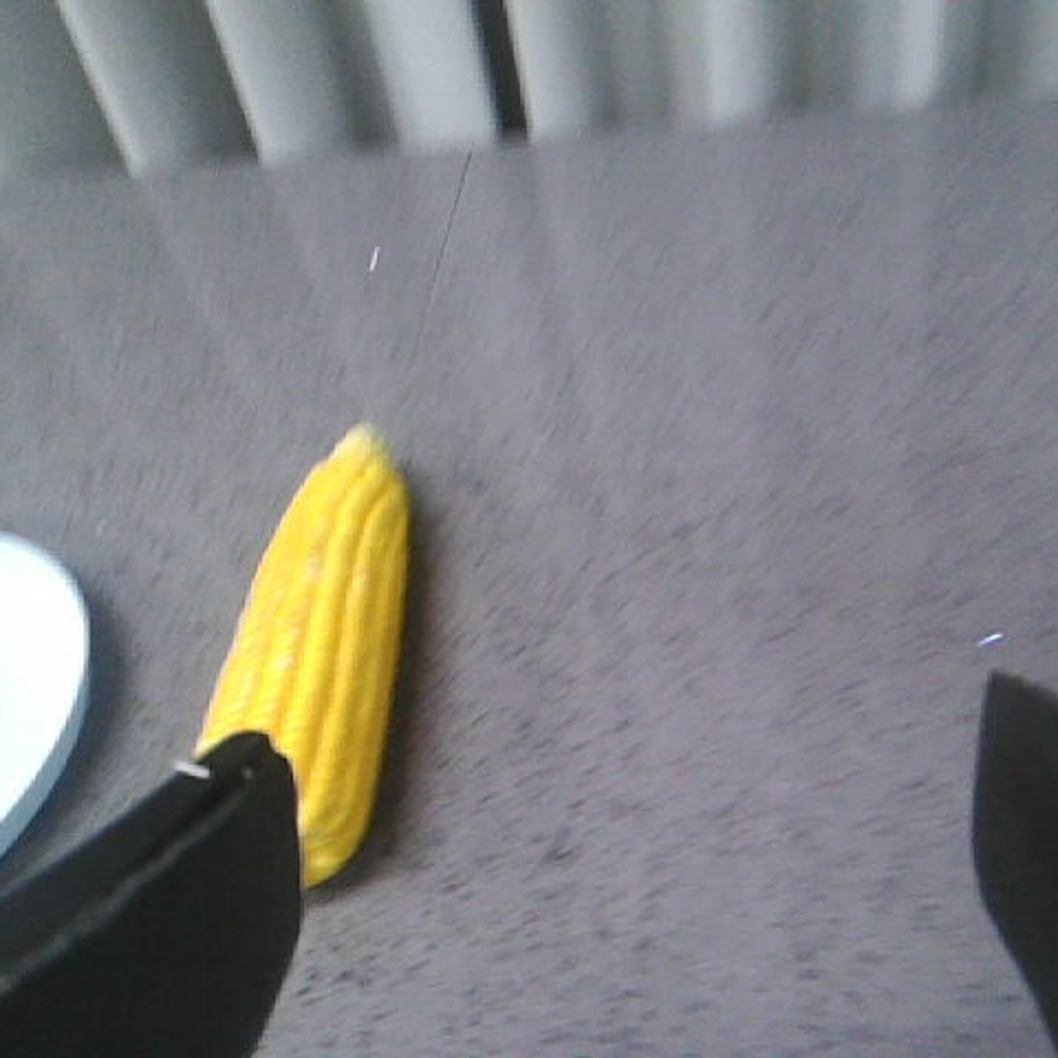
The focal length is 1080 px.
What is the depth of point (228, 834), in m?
0.097
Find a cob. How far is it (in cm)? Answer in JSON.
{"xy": [311, 662], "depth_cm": 31.2}
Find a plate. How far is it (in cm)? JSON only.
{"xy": [3, 607], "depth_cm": 39.6}
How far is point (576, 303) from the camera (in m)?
0.525
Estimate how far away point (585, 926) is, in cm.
29.5
